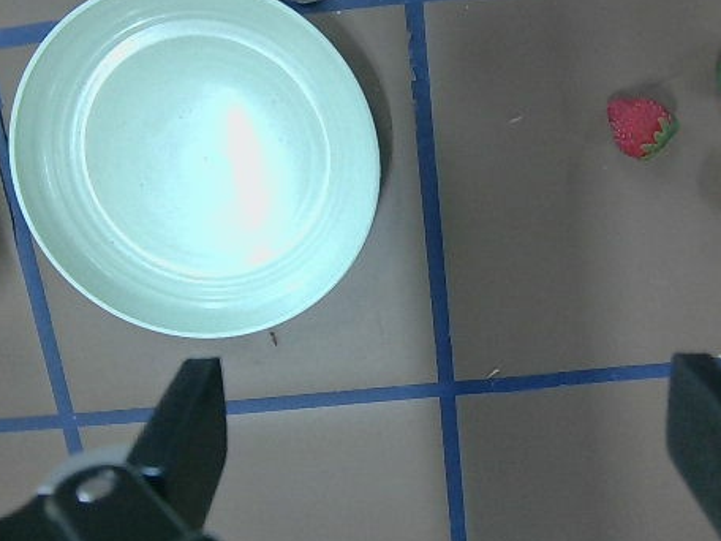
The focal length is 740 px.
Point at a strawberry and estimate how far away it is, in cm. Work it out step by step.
Pixel: (644, 124)
Edge pixels: (612, 128), (677, 128)
Apparent size = 677 − 612 = 65 px
Actual size ≈ 3.4 cm
Depth = focal length × actual size / apparent size = 740 × 3.4 / 65 = 38.7 cm
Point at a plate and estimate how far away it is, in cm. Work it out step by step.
Pixel: (195, 151)
Edge pixels: (11, 155), (378, 155)
Apparent size = 378 − 11 = 367 px
Actual size ≈ 19.6 cm
Depth = focal length × actual size / apparent size = 740 × 19.6 / 367 = 39.5 cm
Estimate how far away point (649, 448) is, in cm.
46.4
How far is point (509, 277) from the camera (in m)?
0.433
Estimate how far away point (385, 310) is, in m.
0.439
